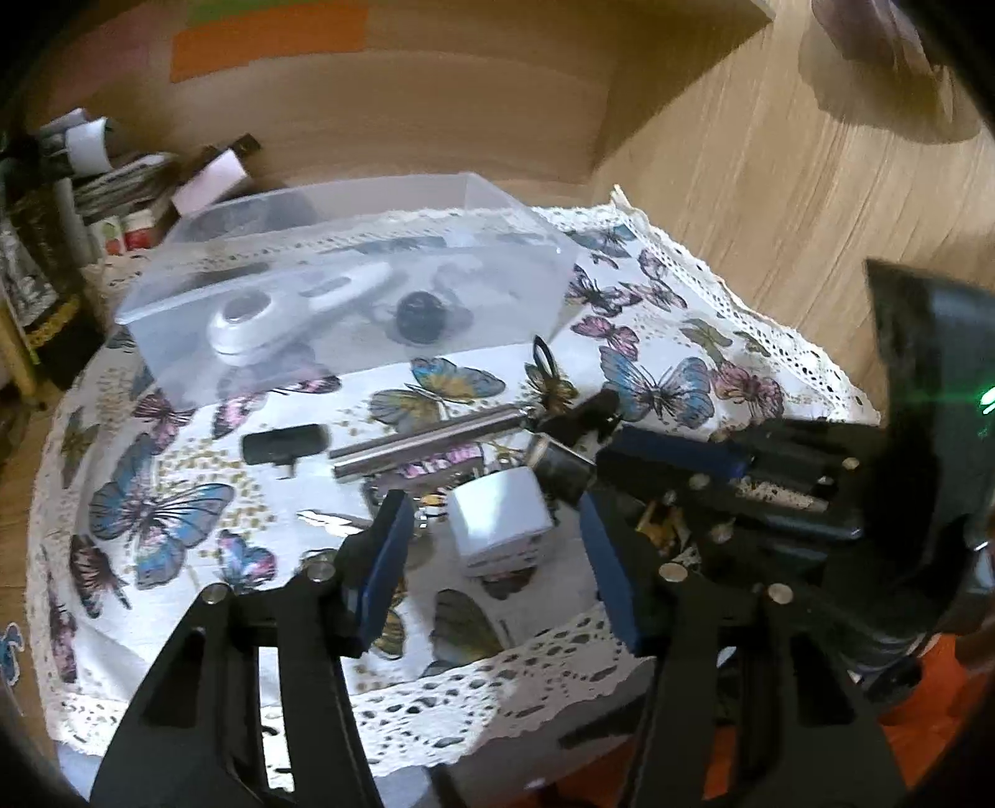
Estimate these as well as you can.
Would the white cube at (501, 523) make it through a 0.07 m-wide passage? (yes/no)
Yes.
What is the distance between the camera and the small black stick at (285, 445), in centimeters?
Roughly 16.4 cm.
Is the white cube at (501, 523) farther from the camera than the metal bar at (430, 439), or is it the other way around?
I think the metal bar.
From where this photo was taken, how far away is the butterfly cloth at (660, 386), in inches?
It's 9.8 in away.
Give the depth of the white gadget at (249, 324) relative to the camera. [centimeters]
15.5 cm.
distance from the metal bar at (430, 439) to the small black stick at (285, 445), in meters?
Straight line: 0.073 m.
